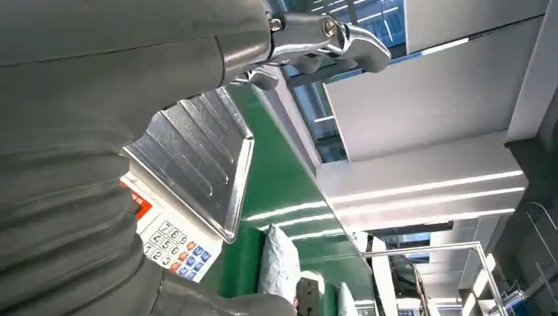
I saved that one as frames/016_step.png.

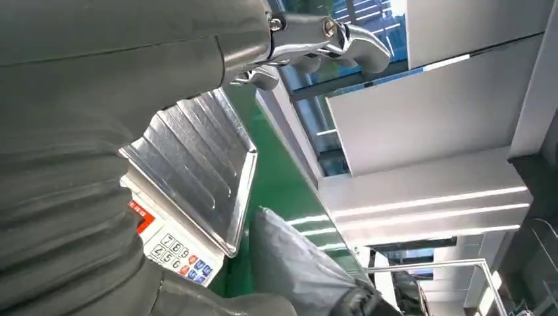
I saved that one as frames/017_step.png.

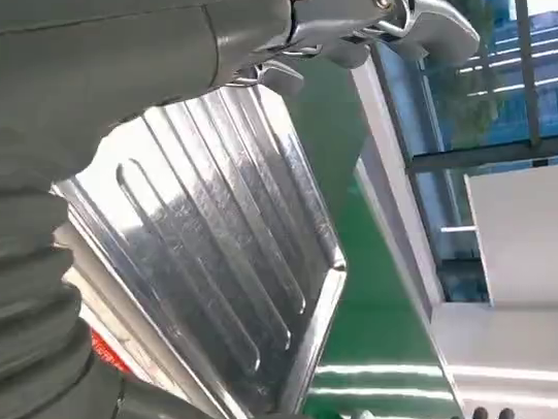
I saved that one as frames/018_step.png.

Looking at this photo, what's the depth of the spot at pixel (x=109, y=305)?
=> 236 mm
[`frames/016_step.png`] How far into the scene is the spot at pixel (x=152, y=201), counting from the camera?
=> 300 mm
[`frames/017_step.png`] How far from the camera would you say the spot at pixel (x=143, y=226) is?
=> 288 mm
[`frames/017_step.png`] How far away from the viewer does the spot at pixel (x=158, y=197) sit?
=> 297 mm
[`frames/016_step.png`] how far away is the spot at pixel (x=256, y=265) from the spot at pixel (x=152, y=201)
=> 271 mm
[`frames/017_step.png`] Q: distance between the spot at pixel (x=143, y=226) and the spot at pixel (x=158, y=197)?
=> 31 mm
